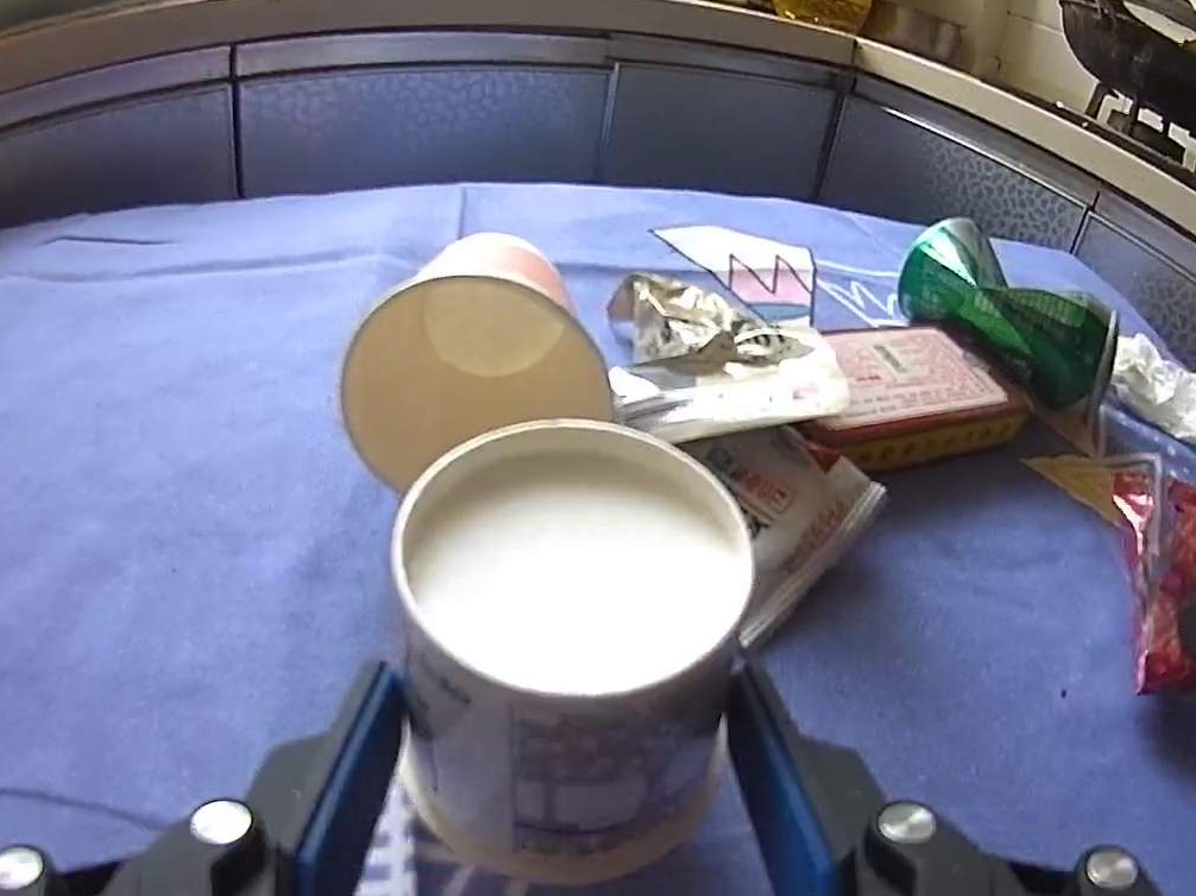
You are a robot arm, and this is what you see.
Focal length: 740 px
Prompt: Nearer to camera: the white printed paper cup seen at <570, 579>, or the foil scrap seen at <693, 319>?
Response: the white printed paper cup

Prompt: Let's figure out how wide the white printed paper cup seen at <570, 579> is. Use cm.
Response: 4.6cm

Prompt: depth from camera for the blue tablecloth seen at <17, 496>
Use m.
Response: 0.197m

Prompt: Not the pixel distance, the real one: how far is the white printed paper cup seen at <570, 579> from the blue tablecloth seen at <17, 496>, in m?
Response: 0.207m

